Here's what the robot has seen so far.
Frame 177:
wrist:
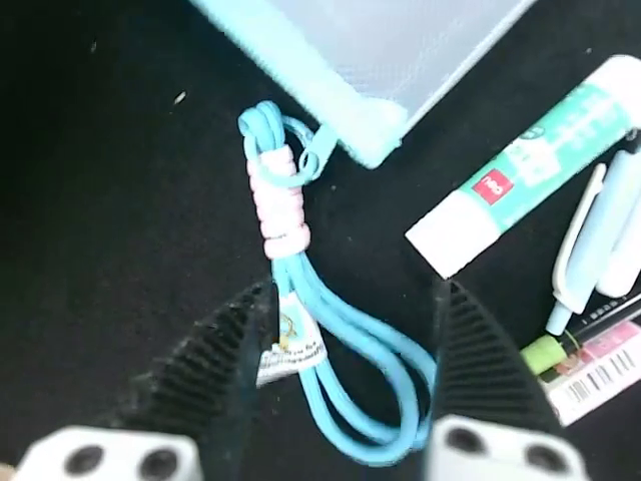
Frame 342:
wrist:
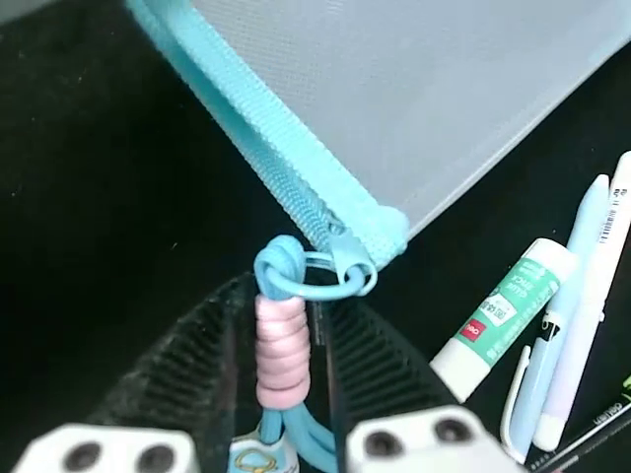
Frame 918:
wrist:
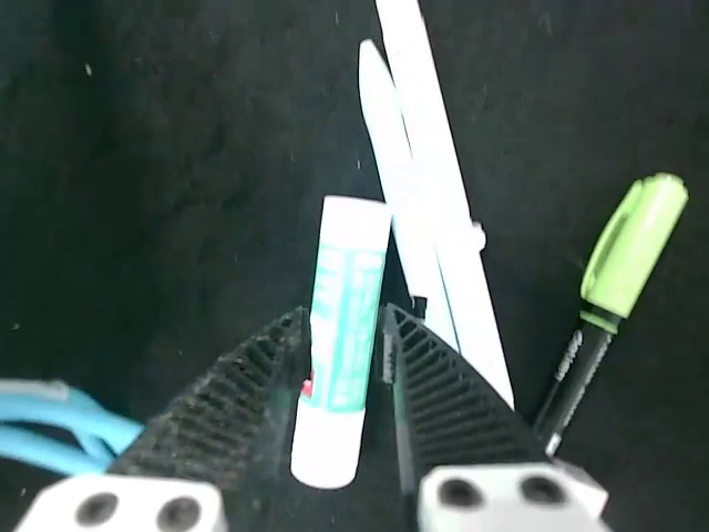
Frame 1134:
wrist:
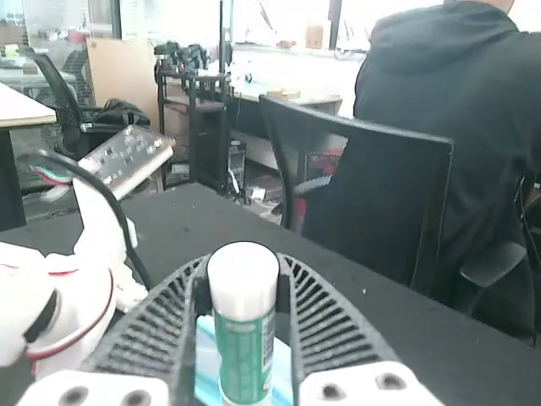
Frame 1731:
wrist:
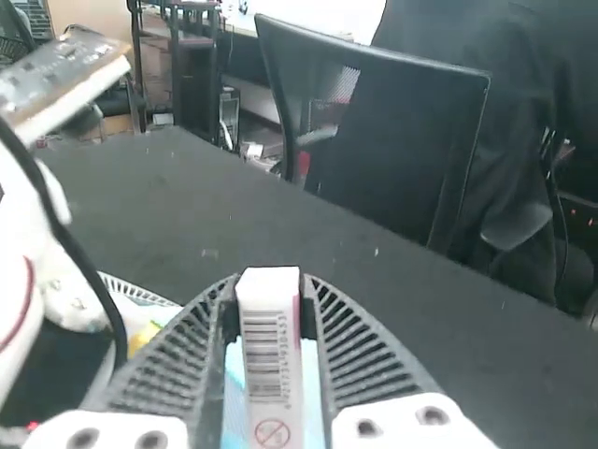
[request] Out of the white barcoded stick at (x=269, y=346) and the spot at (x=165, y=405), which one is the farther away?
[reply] In this photo, of the white barcoded stick at (x=269, y=346) and the spot at (x=165, y=405), the more distant one is the white barcoded stick at (x=269, y=346).
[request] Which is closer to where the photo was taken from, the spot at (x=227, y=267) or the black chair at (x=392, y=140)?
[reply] Of the spot at (x=227, y=267) and the black chair at (x=392, y=140), the shallower in depth is the spot at (x=227, y=267).
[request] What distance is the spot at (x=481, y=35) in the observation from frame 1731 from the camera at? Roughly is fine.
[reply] By my estimate, the spot at (x=481, y=35) in the observation from frame 1731 is 60 cm from the camera.
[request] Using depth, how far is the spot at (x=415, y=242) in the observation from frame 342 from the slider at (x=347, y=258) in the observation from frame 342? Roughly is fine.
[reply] From the spot at (x=415, y=242) in the observation from frame 342 to the slider at (x=347, y=258) in the observation from frame 342 it is 10 cm.
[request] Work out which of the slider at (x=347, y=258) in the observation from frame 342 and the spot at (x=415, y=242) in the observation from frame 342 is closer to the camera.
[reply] Between the slider at (x=347, y=258) in the observation from frame 342 and the spot at (x=415, y=242) in the observation from frame 342, the one more in the foreground is the slider at (x=347, y=258) in the observation from frame 342.
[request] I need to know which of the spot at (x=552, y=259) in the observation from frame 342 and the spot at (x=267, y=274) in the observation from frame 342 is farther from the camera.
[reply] Between the spot at (x=267, y=274) in the observation from frame 342 and the spot at (x=552, y=259) in the observation from frame 342, the one that lies farther from the camera is the spot at (x=552, y=259) in the observation from frame 342.
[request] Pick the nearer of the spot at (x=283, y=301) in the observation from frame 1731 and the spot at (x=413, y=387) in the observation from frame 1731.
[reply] Of the spot at (x=283, y=301) in the observation from frame 1731 and the spot at (x=413, y=387) in the observation from frame 1731, the shallower in depth is the spot at (x=413, y=387) in the observation from frame 1731.
